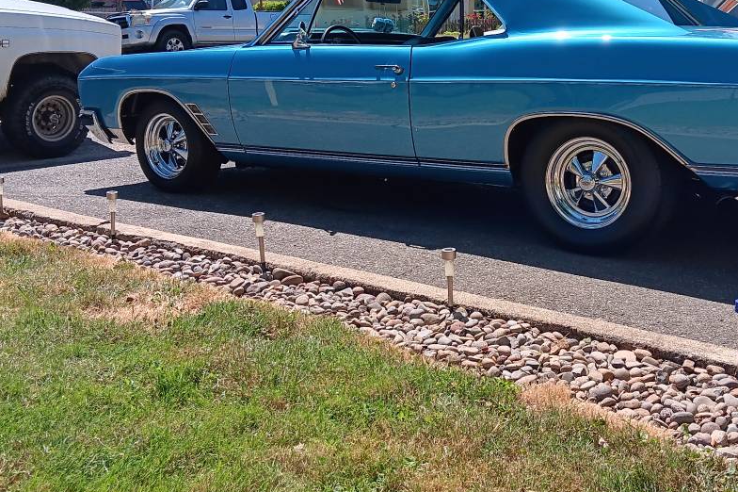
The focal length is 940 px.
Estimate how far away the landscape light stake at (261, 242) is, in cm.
485.2
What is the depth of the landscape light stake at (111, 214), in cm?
560.9
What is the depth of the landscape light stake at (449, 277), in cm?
419.5
